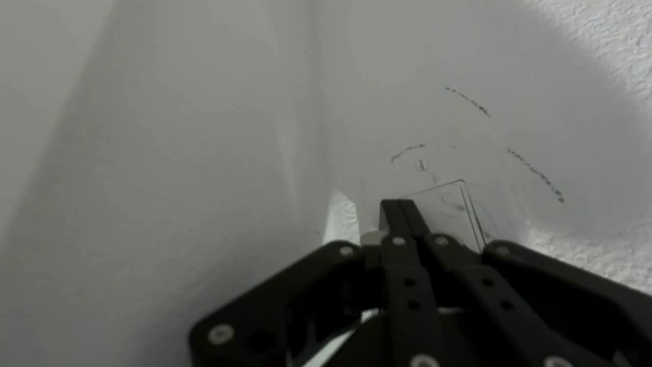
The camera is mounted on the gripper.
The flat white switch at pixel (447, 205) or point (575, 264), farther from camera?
The flat white switch at pixel (447, 205).
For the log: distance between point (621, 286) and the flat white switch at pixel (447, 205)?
8 centimeters.
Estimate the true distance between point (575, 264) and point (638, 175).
4 centimeters.
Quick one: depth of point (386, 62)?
24 centimeters.
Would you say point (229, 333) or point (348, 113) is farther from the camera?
Point (348, 113).
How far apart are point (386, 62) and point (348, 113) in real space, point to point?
4 centimeters.
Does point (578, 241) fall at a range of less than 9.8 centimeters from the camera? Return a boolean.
False
